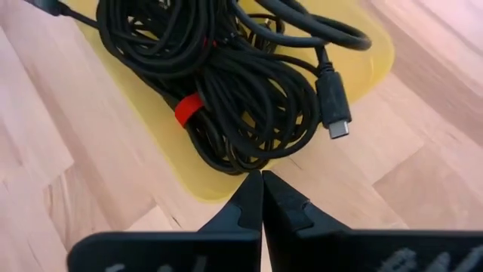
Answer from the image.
How far in front of the end effector tip, along its axis, is the yellow tray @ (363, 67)?
Options: 45.6 centimetres | 21.1 centimetres | 9.7 centimetres
-> 9.7 centimetres
How far left or right of the fingertips is the yellow tray?
Options: left: 8.4 centimetres | right: 8.4 centimetres
-> right: 8.4 centimetres
